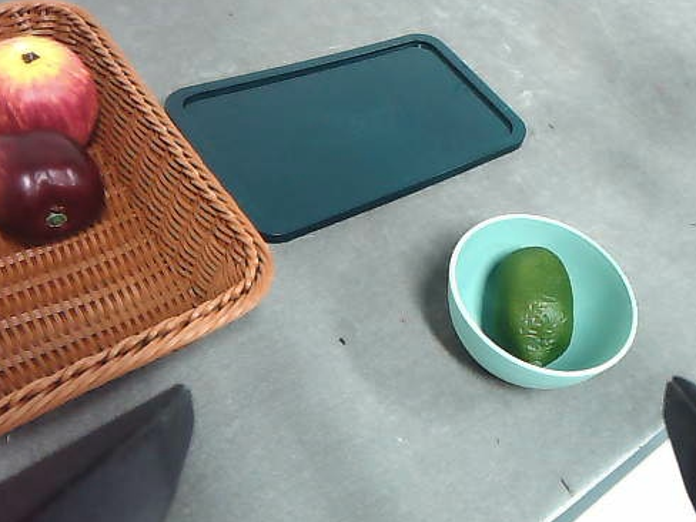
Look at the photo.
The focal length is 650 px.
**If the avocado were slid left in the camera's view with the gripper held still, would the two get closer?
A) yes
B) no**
A

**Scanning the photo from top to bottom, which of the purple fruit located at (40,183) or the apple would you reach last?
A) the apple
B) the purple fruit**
B

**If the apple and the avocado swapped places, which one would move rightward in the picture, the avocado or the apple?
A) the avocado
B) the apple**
B

